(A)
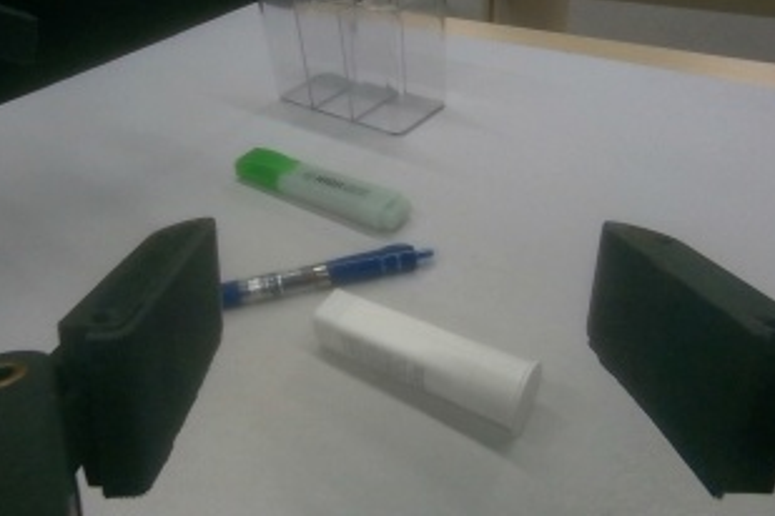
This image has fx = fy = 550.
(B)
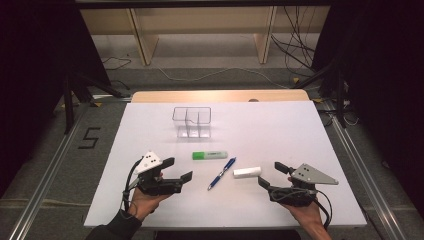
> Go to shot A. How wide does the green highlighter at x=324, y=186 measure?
2.4 centimeters
